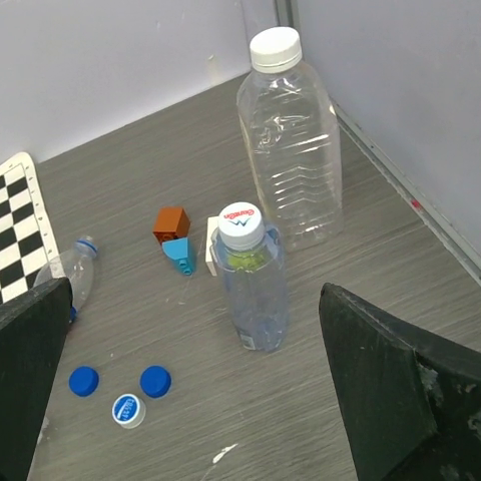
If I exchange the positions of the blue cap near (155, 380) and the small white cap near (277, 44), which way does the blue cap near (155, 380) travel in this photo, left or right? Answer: Right
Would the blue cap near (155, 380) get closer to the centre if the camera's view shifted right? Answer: No
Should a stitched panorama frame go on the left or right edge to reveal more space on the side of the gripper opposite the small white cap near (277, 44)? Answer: Left
